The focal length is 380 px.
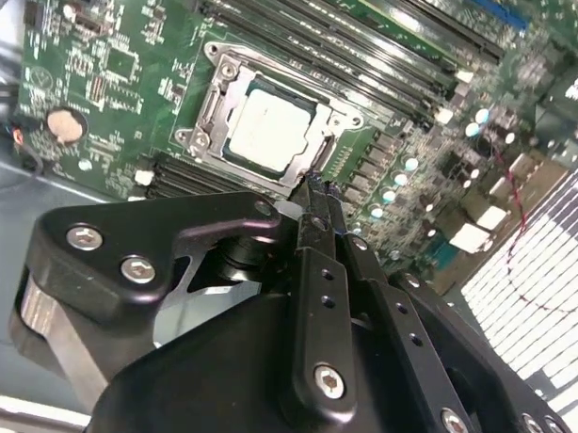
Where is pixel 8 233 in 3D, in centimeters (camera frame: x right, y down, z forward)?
(-15.1, 0.9, 19.9)

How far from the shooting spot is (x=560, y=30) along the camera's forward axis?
0.17 m

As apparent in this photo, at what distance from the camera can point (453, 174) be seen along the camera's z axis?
0.792ft

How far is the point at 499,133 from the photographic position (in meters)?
0.23

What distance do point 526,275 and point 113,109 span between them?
0.868ft

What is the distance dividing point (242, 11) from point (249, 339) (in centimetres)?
18.3

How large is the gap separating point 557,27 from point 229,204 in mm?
175

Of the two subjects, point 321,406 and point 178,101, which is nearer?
point 321,406

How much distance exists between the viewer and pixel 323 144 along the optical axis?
235mm

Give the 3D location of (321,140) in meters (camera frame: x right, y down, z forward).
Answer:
(0.020, -0.047, 0.232)

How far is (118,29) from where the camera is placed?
0.20m

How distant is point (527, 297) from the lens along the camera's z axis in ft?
0.68

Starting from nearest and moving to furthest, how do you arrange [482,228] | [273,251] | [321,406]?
[321,406]
[273,251]
[482,228]

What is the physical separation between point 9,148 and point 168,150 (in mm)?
108

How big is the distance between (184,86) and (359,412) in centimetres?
20.4

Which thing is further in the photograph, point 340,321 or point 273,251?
point 273,251

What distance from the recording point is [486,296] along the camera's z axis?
23.7cm

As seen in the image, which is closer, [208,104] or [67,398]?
[67,398]

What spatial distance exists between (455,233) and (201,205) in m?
0.20

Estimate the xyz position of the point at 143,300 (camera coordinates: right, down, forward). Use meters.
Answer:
(-0.026, 0.015, 0.065)

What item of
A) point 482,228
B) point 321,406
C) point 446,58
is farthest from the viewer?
point 482,228

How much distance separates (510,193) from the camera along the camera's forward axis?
0.24m

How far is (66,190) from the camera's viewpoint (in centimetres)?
24.5
